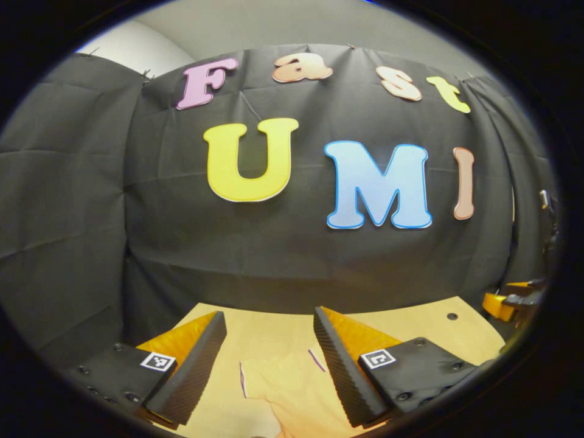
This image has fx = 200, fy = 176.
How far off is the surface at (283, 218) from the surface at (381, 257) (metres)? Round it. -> I'd say 0.38 meters.
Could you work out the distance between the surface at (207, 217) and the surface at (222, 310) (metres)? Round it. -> It comes to 0.43 meters.
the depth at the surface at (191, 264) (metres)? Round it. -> The depth is 0.68 meters.
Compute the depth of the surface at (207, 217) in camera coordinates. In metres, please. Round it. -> The depth is 0.67 meters.
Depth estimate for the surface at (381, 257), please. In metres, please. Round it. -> I'd estimate 0.63 meters.
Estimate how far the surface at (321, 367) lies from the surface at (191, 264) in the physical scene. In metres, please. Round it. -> approx 0.63 meters
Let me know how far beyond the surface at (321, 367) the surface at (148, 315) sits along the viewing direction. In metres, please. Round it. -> Depth difference is 0.31 meters.
